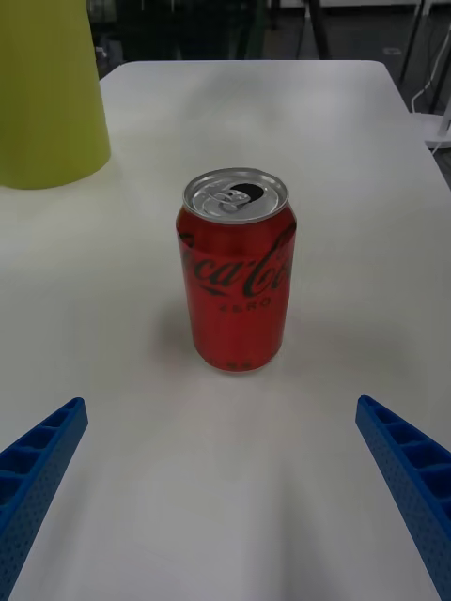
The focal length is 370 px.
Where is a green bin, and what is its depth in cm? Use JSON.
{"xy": [48, 103], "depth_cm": 39.9}
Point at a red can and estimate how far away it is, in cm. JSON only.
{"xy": [237, 272], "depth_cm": 18.5}
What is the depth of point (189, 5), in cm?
155.7
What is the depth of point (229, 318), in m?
0.21
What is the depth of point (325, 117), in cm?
58.7
